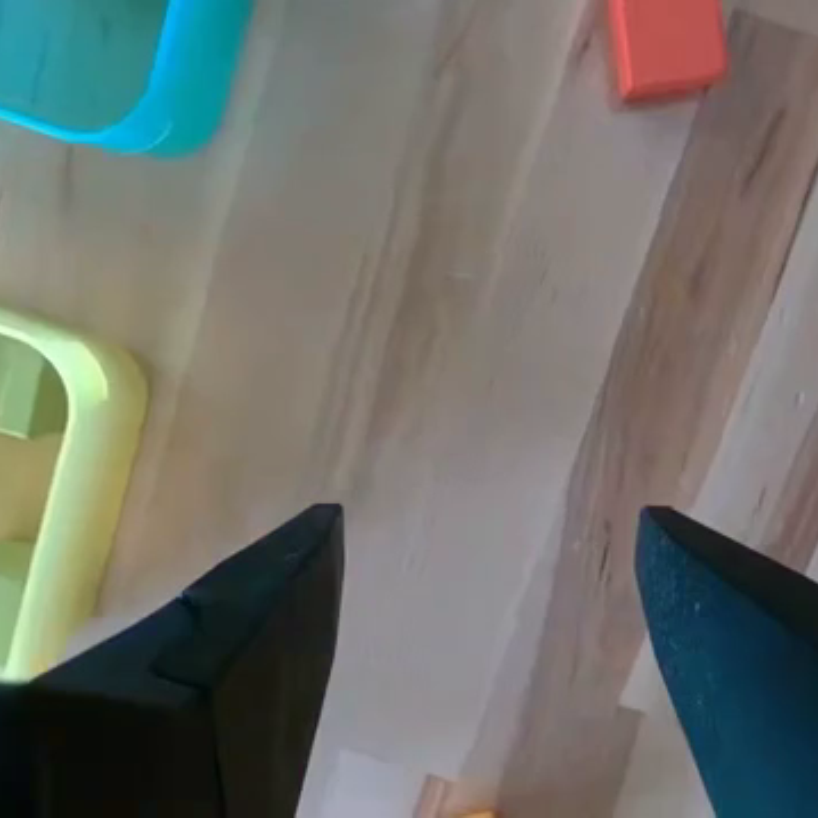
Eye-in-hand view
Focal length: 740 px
Operator: Does moving the gripper forward 0.38 m result in the fingertips stopping short of the teal bin located at (103,69)? Answer in JSON.
Robot: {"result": false}
Operator: I'm trying to figure out the layout here. Is the orange block located at (671,53) on the left or the right of the teal bin located at (103,69) in the photo? Answer in JSON.
Robot: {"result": "right"}
Operator: For the gripper to avoid the teal bin located at (103,69), is the correct image-space direction down or up? Answer in JSON.
Robot: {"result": "down"}
